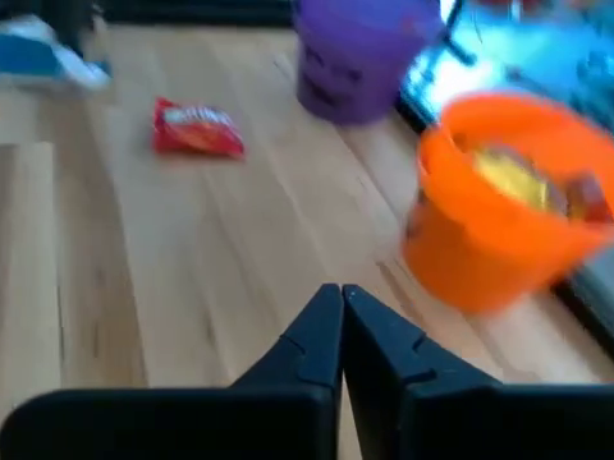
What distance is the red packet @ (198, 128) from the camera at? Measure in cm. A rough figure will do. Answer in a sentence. Relative to the camera, the red packet @ (198, 128) sits at a depth of 37 cm.
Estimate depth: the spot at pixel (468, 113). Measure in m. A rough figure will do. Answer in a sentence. The spot at pixel (468, 113) has a depth from the camera of 0.31 m.
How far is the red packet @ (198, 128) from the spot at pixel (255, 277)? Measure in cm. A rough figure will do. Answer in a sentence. distance from the red packet @ (198, 128) to the spot at pixel (255, 277) is roughly 16 cm
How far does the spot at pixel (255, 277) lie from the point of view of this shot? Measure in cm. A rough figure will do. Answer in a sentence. Relative to the camera, the spot at pixel (255, 277) sits at a depth of 30 cm.
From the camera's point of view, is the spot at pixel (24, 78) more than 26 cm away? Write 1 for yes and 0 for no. 1
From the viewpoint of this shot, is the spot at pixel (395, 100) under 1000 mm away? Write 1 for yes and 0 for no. 1
